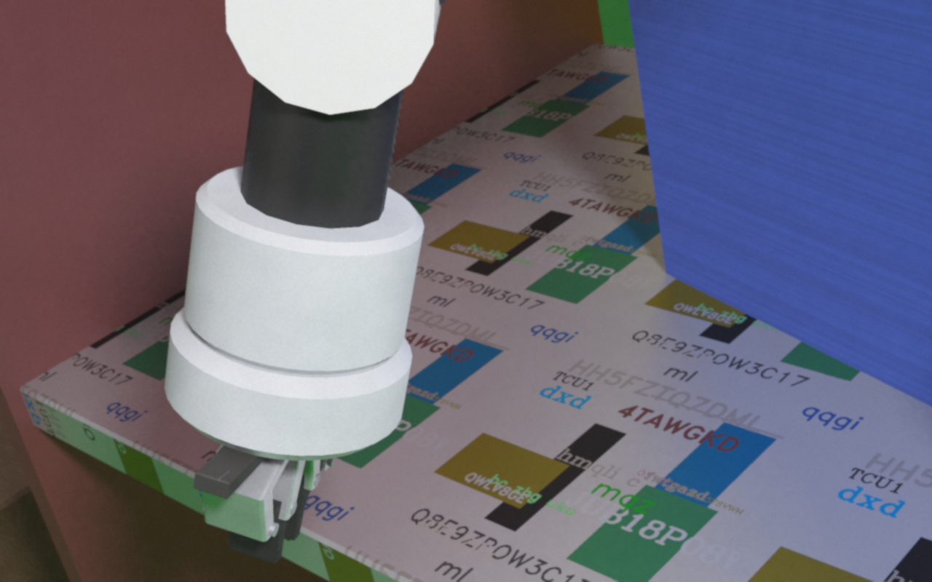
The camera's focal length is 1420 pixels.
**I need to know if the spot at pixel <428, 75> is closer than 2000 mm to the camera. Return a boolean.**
true

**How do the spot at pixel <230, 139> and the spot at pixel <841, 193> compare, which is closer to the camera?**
The spot at pixel <841, 193>, it seems.

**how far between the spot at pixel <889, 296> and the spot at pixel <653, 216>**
Close to 251 mm.

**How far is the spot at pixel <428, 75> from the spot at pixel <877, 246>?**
Looks like 478 mm.

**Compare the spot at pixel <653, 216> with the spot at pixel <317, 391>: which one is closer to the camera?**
The spot at pixel <317, 391> is the nearer one.

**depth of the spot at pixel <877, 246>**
The camera is 669 mm from the spot at pixel <877, 246>.

